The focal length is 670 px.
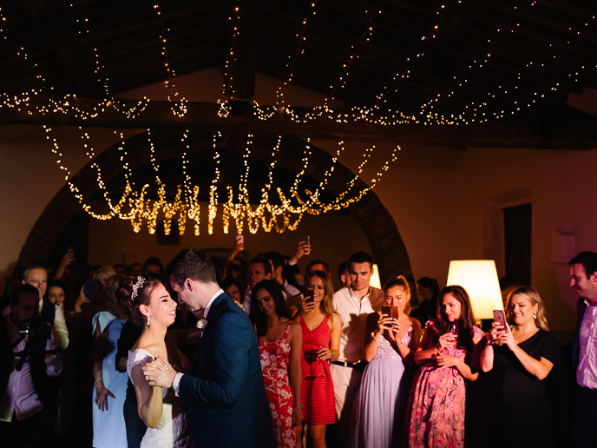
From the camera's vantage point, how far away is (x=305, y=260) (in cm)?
1501

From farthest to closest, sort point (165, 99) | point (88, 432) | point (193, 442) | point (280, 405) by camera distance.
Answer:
1. point (165, 99)
2. point (88, 432)
3. point (280, 405)
4. point (193, 442)

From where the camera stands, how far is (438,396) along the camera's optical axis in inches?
149

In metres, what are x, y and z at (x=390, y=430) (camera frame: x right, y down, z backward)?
(0.55, 1.23, -4.05)

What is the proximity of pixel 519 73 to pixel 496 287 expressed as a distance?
2.41 metres

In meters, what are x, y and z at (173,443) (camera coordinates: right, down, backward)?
(-0.52, 0.91, -2.79)

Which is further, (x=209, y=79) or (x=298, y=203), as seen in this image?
(x=298, y=203)

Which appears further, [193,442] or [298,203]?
[298,203]

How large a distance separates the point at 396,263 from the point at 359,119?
308cm

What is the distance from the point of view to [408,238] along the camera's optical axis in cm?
899

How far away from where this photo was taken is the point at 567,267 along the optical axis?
21.3ft

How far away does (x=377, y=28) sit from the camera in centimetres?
621

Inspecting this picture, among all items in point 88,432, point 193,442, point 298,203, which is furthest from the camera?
point 298,203

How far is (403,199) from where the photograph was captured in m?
8.97

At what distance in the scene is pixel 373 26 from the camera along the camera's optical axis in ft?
20.2

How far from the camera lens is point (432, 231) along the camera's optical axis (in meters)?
9.11

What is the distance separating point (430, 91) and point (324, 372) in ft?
13.6

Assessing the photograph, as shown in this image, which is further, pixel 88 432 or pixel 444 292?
pixel 88 432

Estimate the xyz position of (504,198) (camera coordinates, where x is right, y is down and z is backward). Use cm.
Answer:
(253, -32, -830)

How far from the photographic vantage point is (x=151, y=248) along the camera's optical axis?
14.0 m

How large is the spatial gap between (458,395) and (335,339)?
0.87 meters

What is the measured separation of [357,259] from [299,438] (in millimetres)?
1249

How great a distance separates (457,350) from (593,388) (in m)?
0.75
